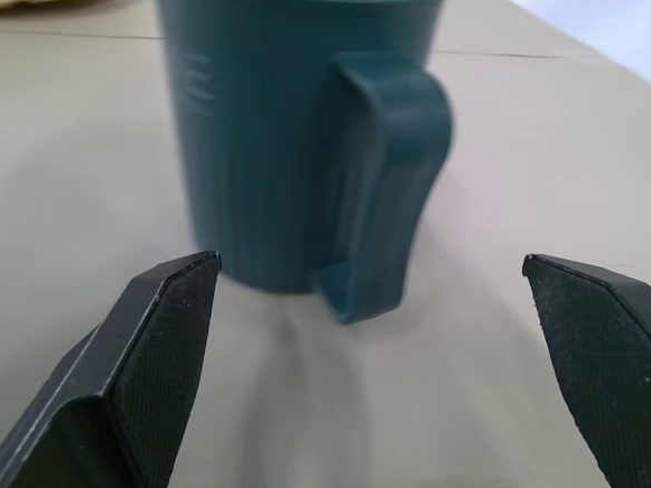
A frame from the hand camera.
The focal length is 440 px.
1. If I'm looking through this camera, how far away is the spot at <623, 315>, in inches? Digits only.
2.8
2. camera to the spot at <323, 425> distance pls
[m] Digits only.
0.112
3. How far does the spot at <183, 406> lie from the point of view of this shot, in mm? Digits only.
77
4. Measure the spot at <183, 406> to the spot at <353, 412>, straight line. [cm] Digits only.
5.2
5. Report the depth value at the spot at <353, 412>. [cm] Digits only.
11.5
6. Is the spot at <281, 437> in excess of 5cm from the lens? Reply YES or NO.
YES.
